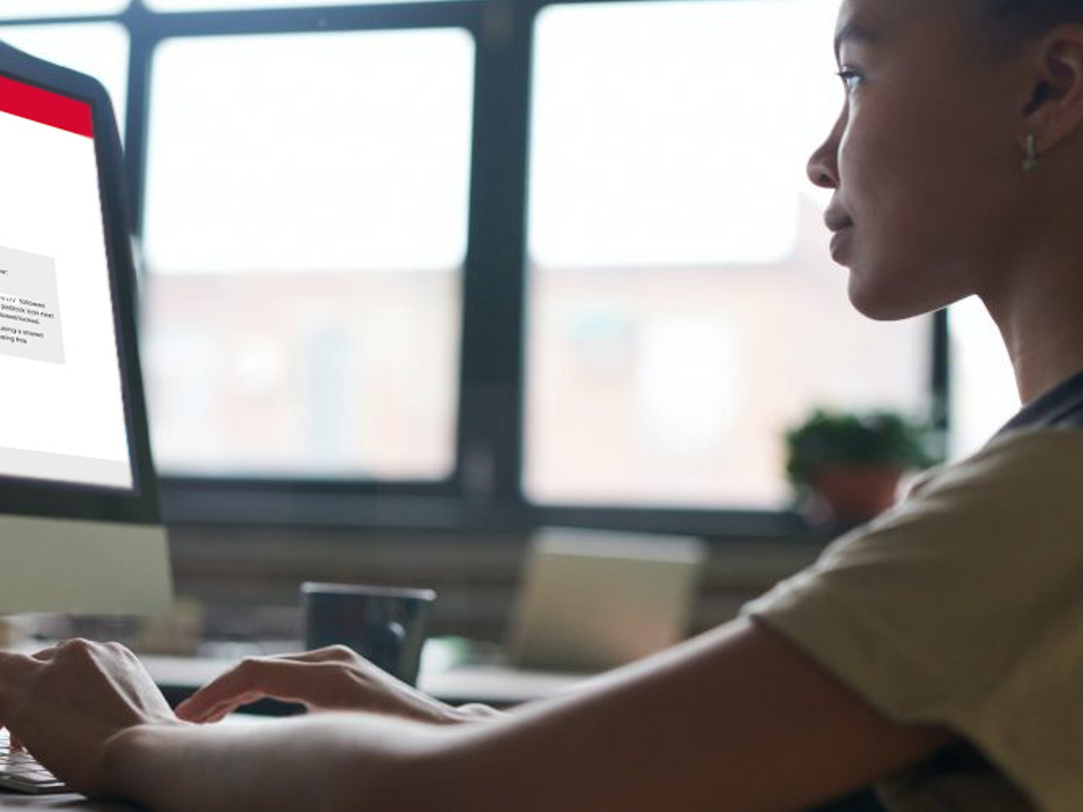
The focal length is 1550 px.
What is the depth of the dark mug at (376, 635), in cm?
120.5
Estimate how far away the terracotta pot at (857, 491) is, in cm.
338.5
